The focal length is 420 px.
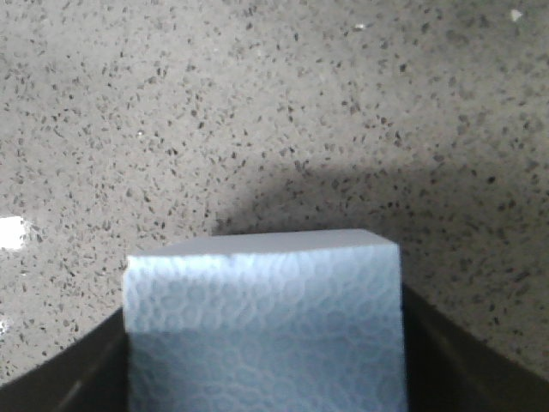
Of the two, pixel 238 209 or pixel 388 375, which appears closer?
pixel 388 375

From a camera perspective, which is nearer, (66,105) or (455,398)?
(455,398)

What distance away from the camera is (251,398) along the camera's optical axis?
8.6 centimetres

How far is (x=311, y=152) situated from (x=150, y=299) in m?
0.081

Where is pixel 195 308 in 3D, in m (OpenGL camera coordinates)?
(-0.016, -0.023, -0.088)

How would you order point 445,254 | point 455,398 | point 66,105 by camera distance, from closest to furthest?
point 455,398 → point 445,254 → point 66,105

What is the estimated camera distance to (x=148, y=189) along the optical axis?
0.163m

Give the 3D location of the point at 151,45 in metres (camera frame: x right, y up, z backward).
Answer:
(-0.045, 0.056, -0.160)

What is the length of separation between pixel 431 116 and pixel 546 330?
0.077 meters

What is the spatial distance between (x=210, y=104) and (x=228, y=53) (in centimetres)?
1.9

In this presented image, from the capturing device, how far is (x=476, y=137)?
5.37 inches

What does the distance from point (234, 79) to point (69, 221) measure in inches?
3.46

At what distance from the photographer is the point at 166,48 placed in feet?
0.520

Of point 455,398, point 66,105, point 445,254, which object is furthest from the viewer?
point 66,105

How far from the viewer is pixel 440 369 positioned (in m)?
0.082

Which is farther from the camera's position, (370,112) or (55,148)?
(55,148)

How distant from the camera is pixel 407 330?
98mm

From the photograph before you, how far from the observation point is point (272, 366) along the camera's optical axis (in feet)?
0.285

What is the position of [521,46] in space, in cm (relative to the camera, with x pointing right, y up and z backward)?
(7.7, 4.6, -13.2)

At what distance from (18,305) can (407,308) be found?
16.1cm

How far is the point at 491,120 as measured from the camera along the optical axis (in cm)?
13.5

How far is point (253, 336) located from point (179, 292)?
0.059ft

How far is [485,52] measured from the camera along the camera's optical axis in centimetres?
13.5
